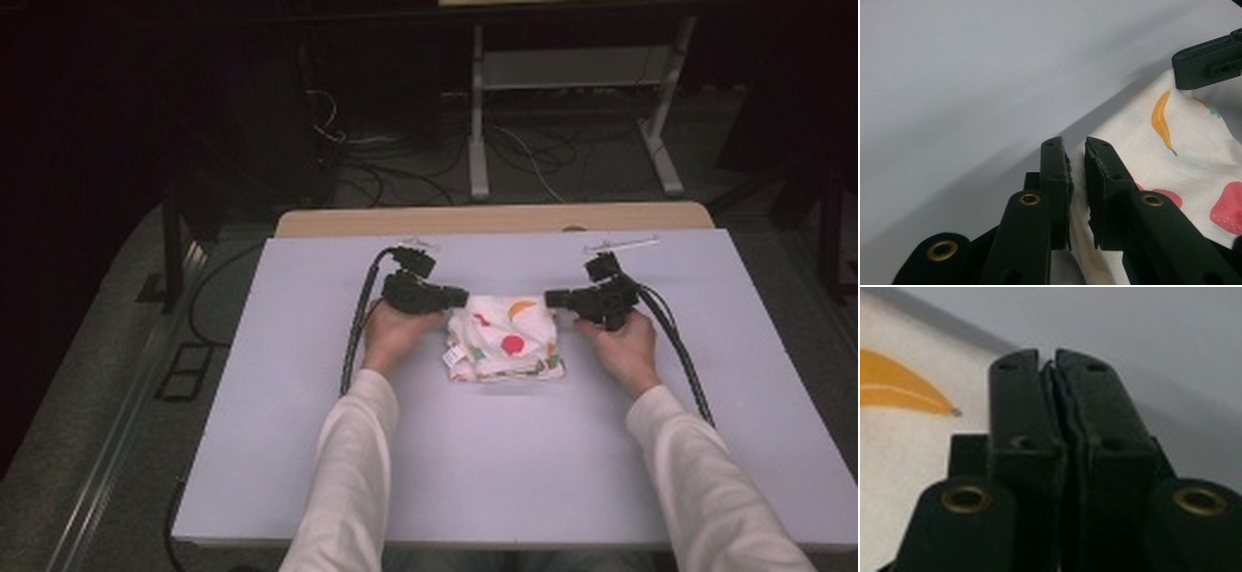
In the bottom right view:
I need to know if the point at (866, 344) is closer than 8 cm to the camera. Yes or no?
no
I need to know if the point at (1163, 565) is closer than 20 cm to the camera. Yes or no?
yes
I need to know if the point at (1028, 547) is closer than 15 cm to the camera. Yes or no?
yes
I need to know if the point at (1144, 299) is closer than 30 cm to the camera. Yes or no?
yes
